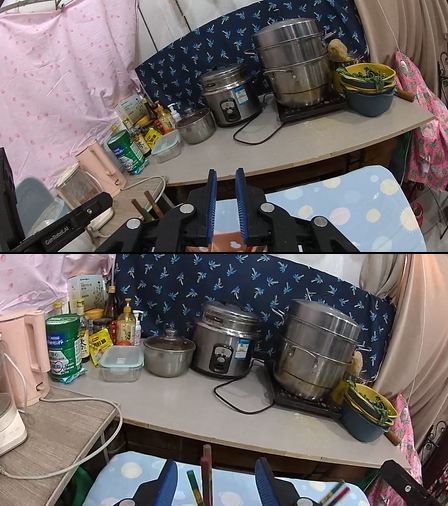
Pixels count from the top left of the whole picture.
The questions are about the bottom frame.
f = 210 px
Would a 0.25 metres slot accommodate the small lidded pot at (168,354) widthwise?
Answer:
Yes
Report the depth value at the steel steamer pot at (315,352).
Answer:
About 0.601 metres.
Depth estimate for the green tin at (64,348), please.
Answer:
0.512 metres or so.
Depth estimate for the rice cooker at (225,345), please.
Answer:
Its depth is about 0.706 metres.
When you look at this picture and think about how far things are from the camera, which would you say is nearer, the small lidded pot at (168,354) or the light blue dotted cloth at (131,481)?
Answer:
The light blue dotted cloth, by the look of it.
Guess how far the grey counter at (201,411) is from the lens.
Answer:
Depth: 0.604 metres.
